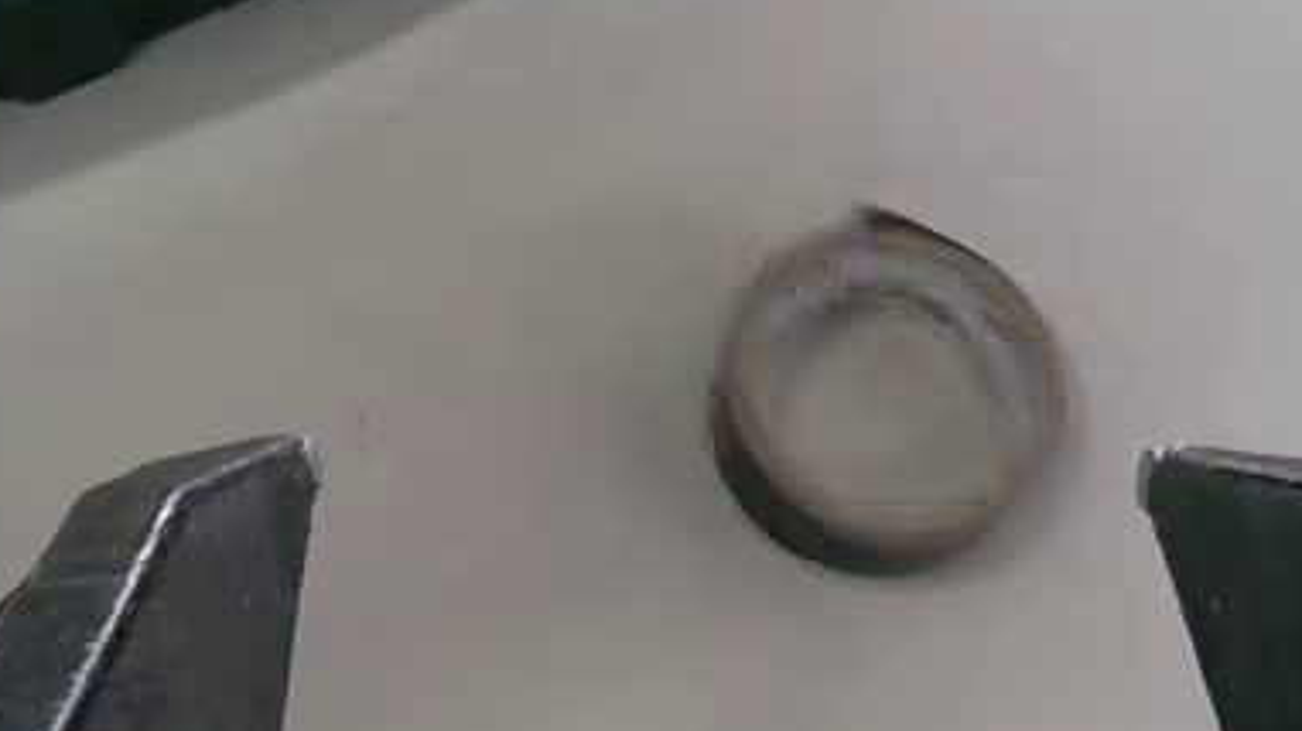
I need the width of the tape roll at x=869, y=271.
48 mm
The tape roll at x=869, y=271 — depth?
200 mm
